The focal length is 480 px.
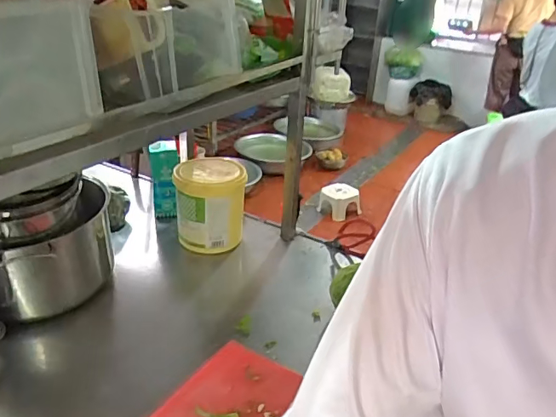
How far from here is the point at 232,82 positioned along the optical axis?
91.6 centimetres

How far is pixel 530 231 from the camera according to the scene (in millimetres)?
253

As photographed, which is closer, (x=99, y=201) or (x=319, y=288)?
(x=99, y=201)

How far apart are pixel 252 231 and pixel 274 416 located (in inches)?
25.80

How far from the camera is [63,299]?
102.2cm

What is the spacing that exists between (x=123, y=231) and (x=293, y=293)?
511mm

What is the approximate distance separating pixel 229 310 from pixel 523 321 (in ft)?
2.941

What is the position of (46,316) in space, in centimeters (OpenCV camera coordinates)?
(-48.3, 22.4, 99.9)

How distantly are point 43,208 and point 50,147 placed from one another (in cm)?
34.6

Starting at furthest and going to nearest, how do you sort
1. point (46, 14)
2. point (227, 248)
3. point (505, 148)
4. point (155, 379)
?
point (227, 248) → point (155, 379) → point (46, 14) → point (505, 148)

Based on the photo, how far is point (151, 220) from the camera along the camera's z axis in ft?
4.690

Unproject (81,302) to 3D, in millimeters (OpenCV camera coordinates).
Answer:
(-436, 209, 1063)

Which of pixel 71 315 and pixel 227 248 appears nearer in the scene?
pixel 71 315

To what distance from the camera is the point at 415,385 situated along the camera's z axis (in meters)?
0.289

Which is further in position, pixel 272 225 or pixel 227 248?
pixel 272 225

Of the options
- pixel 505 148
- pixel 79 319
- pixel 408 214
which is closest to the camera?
pixel 505 148

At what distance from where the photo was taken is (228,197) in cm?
120.7

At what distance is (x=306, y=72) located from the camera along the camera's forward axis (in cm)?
125.3

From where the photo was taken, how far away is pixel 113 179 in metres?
1.460

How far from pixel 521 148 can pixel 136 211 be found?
4.348 feet

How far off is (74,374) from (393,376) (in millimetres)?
816

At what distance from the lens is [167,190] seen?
4.633 feet

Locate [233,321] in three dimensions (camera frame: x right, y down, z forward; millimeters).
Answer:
(-97, 247, 1048)
